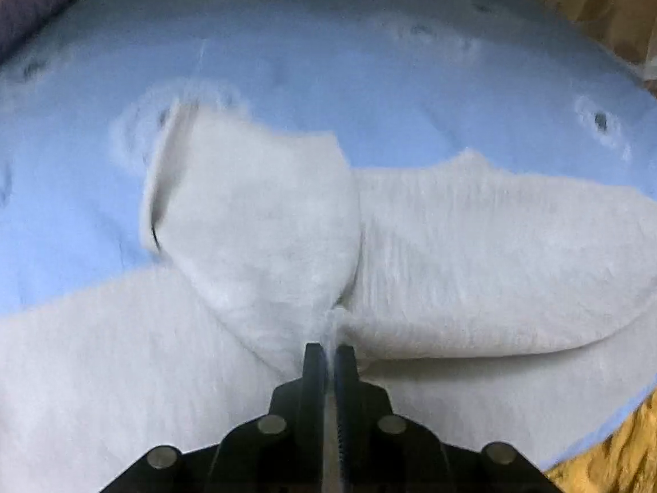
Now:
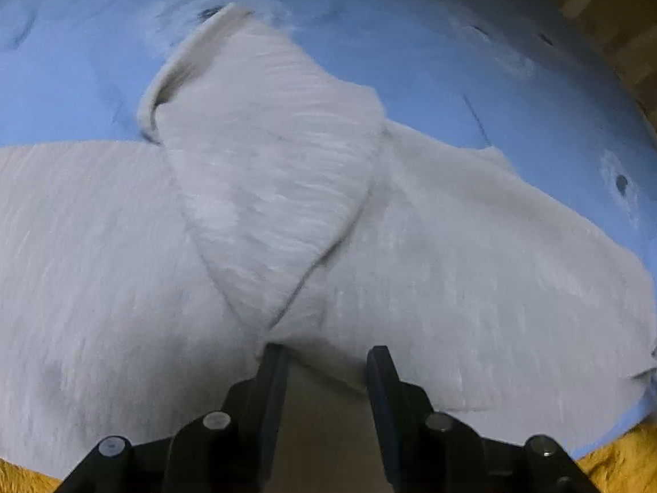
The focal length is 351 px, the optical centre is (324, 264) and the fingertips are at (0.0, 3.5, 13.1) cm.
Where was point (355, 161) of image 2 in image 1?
[341, 214]
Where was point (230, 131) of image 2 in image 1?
[225, 225]
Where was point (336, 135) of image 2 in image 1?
[317, 197]
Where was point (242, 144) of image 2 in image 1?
[239, 231]
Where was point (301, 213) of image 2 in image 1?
[309, 271]
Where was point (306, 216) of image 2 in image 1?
[314, 271]
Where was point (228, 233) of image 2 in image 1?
[252, 306]
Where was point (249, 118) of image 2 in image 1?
[237, 206]
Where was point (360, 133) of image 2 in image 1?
[338, 188]
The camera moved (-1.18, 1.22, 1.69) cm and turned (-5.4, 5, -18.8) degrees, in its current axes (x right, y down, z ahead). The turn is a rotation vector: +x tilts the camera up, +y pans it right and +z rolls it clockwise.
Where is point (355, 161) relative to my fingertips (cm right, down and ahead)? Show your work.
In image 1: (341, 214)
Lens distortion: too large to triangulate
Depth by eye ≈ 15.9 cm
Right of the camera = (x − centre x) × depth ÷ focal length = (355 − 324) × 15.9 ÷ 351 = 1.4 cm
Down from the camera = (y − centre y) × depth ÷ focal length = (161 − 264) × 15.9 ÷ 351 = -4.7 cm
Offset = (right, down, depth) − fingertips = (1.4, -4.7, 15.9) − (0.0, 3.5, 13.1) = (1.4, -8.2, 2.8) cm
Would the fingertips close on that exact spot? no
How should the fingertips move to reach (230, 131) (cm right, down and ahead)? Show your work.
In image 1: (225, 225)
Lens distortion: too large to triangulate
Depth by eye ≈ 15.1 cm
Right of the camera ≈ -4.4 cm
Down from the camera ≈ -6.2 cm
Offset = (right, down, depth) − fingertips = (-4.4, -6.2, 15.1) − (0.0, 3.5, 13.1) = (-4.4, -9.7, 2.0) cm
Would the fingertips close on that exact spot? no
